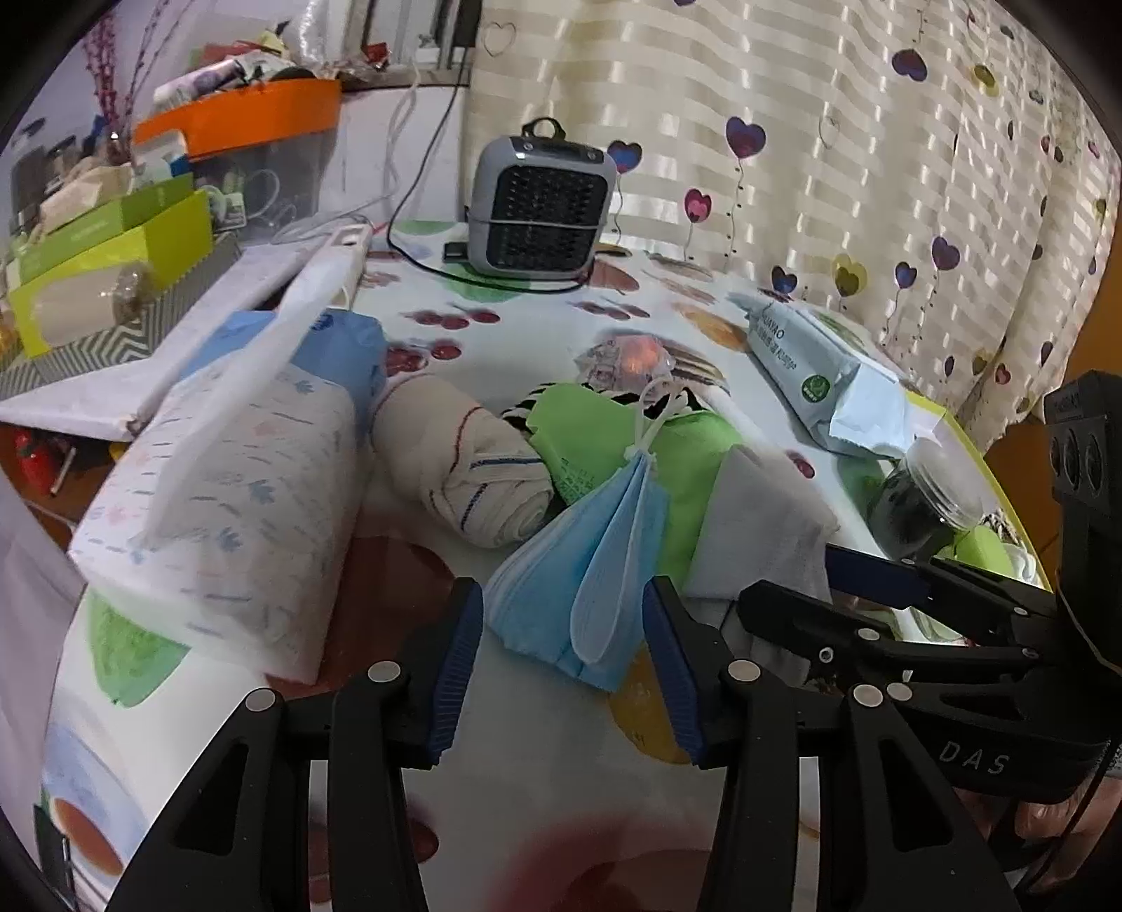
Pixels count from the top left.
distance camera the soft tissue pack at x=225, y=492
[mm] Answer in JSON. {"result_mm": 89}
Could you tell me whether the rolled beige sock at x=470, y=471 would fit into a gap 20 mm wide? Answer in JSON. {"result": false}
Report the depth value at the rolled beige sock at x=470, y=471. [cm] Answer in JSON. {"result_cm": 14.6}
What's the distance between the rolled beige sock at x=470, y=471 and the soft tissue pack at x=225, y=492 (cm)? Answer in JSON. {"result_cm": 8.1}
